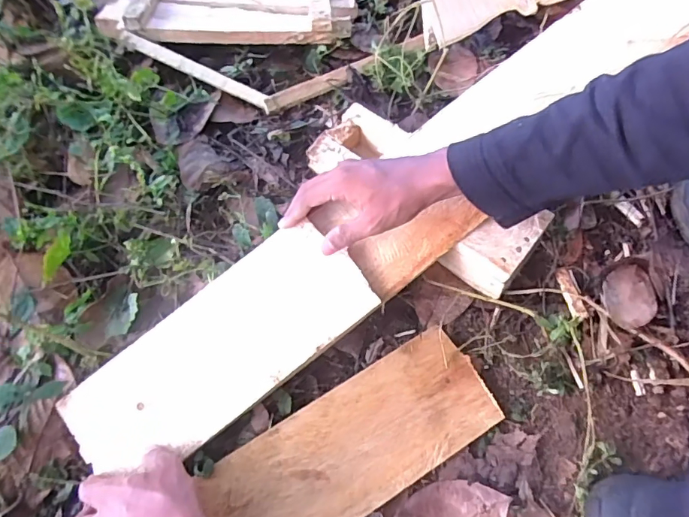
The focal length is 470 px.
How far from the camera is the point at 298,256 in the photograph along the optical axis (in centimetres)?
46.3

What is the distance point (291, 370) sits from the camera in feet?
1.427

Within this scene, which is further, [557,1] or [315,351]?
[557,1]

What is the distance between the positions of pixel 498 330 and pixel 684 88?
0.271 metres

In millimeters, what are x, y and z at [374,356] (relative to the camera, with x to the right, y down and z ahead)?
(31, 100, 479)

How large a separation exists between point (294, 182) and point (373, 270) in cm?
16.8

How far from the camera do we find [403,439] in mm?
446

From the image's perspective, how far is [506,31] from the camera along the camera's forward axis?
2.229ft

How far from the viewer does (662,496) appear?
381 mm

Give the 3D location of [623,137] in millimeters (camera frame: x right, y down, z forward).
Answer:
(194, -84, 327)

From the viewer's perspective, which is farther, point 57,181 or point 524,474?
point 57,181

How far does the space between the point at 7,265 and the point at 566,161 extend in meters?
0.575

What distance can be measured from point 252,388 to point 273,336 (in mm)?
51

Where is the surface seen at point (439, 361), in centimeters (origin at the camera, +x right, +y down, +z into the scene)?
(9.6, 10.3, 47.1)

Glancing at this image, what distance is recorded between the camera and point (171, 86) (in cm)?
64.3

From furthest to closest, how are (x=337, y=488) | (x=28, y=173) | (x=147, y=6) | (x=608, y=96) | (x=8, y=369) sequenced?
(x=147, y=6) > (x=28, y=173) > (x=8, y=369) > (x=337, y=488) > (x=608, y=96)

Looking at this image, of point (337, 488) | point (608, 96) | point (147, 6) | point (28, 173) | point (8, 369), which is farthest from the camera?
point (147, 6)

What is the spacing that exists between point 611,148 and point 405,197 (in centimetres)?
15.6

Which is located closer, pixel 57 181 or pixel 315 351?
pixel 315 351

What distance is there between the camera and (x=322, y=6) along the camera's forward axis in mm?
643

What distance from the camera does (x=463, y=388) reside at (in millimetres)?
463

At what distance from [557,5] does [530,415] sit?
55.8cm

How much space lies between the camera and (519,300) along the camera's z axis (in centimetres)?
51.1
